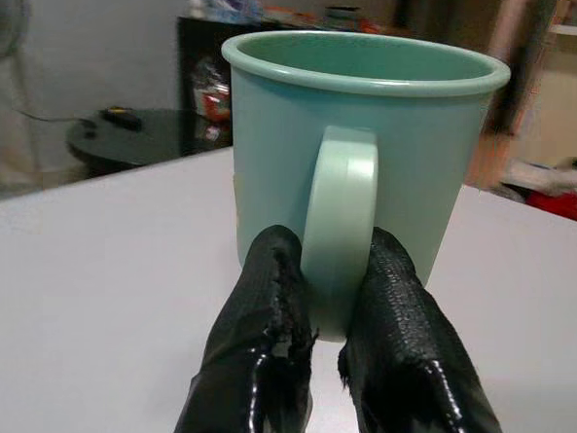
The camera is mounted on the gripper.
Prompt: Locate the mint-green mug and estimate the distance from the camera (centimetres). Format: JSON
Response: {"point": [366, 170], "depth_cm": 7.7}

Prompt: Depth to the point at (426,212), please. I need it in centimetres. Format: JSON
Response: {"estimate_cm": 11.5}

